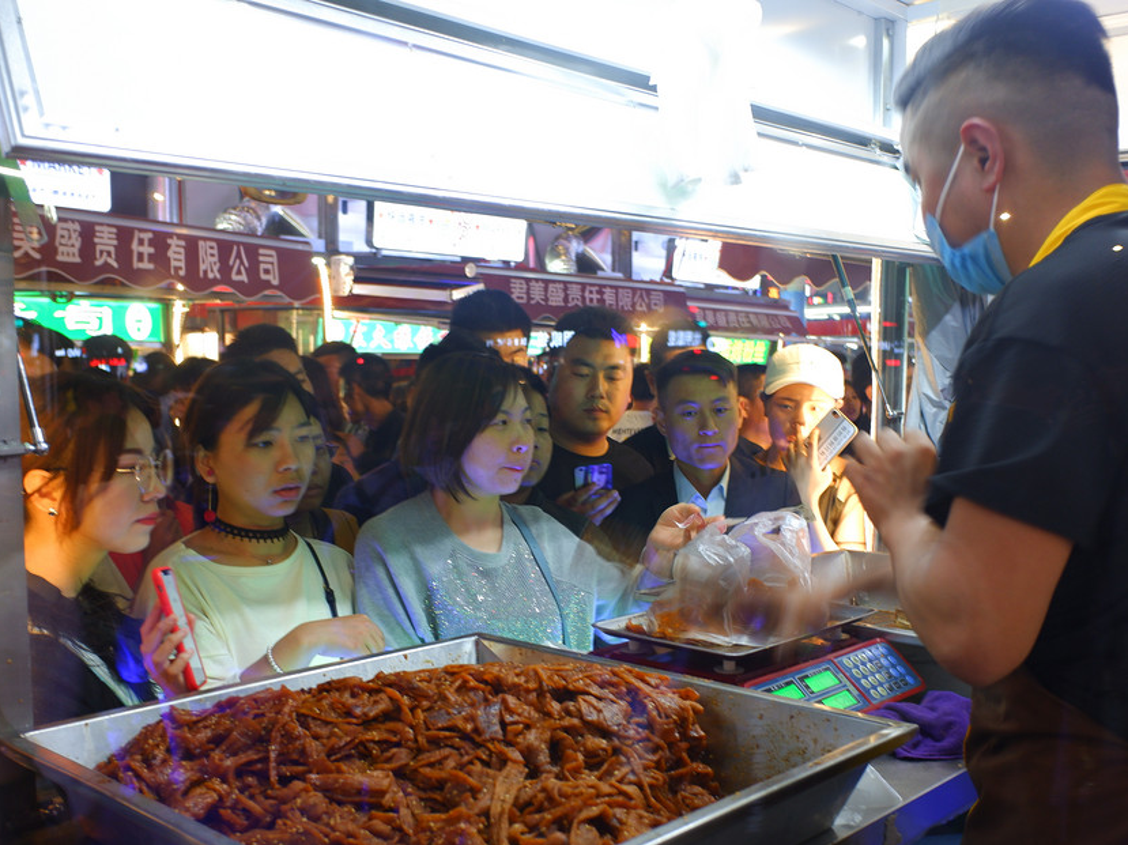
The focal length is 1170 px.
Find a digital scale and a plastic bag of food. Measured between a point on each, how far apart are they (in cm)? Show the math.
Digital scale: pixel (848, 679), depth: about 163.5 cm
Plastic bag of food: pixel (734, 584), depth: about 160.0 cm
Gap across the image: about 21.3 cm
Depth gap = 163.5 - 160.0 = 3.5 cm
Distance = sqrt(gap across the image^2 + depth gap^2) = sqrt(21.3^2 + 3.5^2) = 21.6 cm
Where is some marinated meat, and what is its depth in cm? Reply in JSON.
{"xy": [434, 774], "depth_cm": 120.6}
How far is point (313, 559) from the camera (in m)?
1.60
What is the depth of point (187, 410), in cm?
146.3
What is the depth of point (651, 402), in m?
2.04
